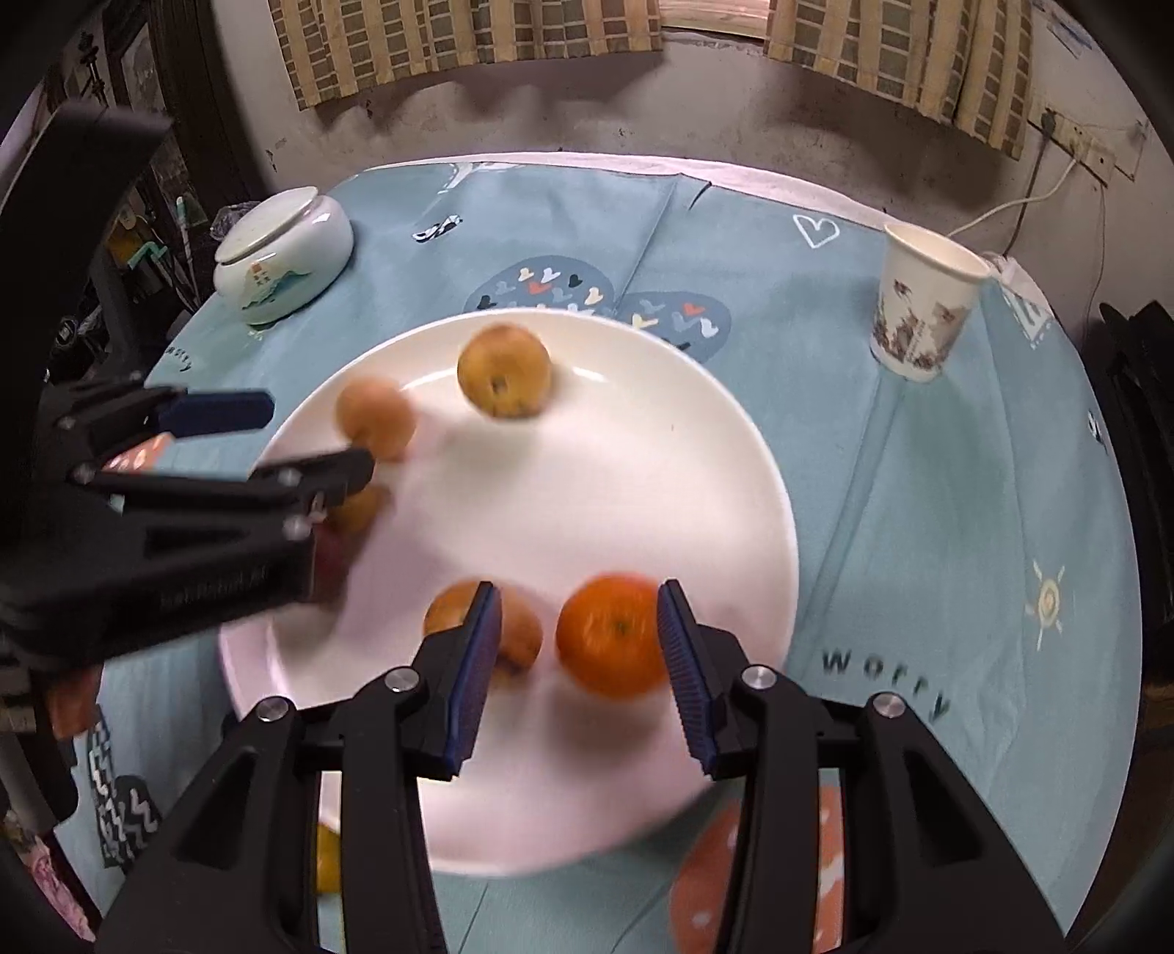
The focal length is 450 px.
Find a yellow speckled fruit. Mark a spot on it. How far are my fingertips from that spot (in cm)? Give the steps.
Where the fingertips would meet: at (584, 604), depth ≈ 12.9 cm
Yellow speckled fruit: at (503, 369), depth ≈ 20.8 cm
Ahead = object depth - fingertip depth = 20.8 - 12.9 = 7.9 cm
Right of the fingertips ≈ -3.8 cm
Down from the fingertips ≈ -8.9 cm
Distance = √(ahead² + right² + down²) = √(7.9² + (-3.8)² + (-8.9)²) = 12.5 cm
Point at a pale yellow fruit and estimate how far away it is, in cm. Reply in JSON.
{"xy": [373, 412], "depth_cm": 18.9}
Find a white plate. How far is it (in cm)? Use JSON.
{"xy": [642, 468], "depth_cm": 19.9}
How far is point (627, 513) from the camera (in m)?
0.19
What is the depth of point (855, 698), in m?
0.14
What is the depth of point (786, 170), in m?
0.66
